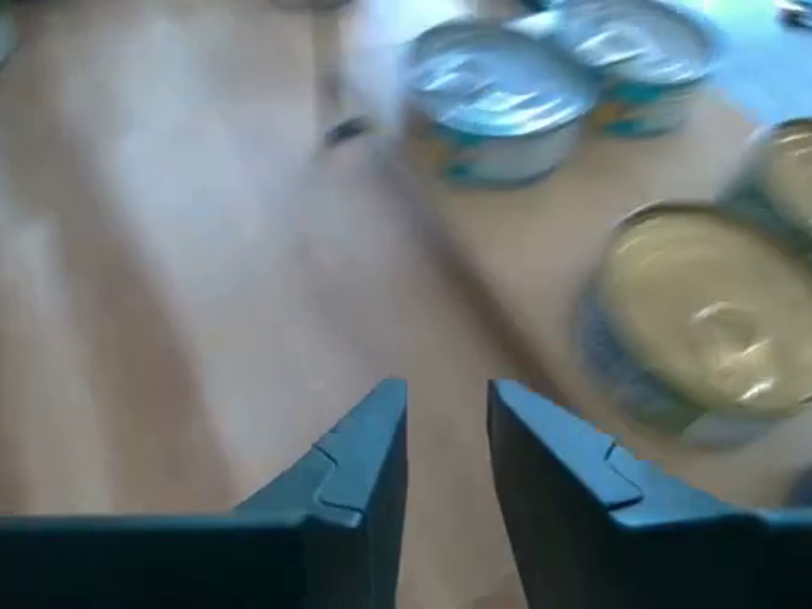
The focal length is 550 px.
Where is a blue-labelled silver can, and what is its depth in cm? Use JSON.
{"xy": [499, 100], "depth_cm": 23.9}
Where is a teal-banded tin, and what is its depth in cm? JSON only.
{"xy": [714, 337], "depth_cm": 17.5}
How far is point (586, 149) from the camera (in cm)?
27.2
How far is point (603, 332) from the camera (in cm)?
18.6
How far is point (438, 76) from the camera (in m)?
0.24
